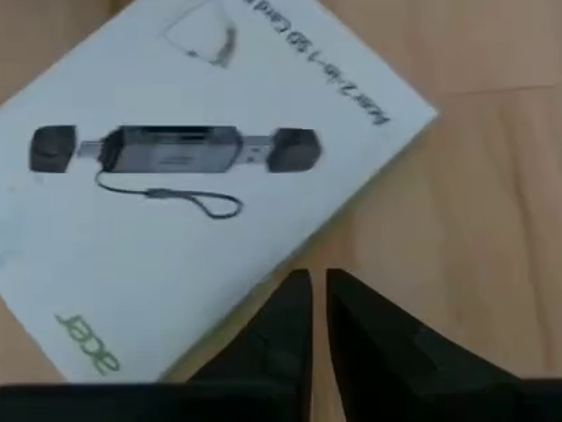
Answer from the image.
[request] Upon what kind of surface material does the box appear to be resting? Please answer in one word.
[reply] Wood
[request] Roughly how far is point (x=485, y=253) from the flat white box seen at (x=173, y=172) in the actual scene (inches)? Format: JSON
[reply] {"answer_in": 3.6}
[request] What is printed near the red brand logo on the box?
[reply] The brand logo on the box is green, not red.
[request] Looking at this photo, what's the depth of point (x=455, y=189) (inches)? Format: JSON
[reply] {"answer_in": 5.2}
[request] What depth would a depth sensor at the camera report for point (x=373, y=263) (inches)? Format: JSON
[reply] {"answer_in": 5.0}
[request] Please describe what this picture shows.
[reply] A white Acer box printed with an image of a card reader lies on a light wooden surface, with the dark fingers of a gripper visible at the bottom of the view.
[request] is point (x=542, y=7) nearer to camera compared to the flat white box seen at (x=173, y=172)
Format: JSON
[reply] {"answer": false}
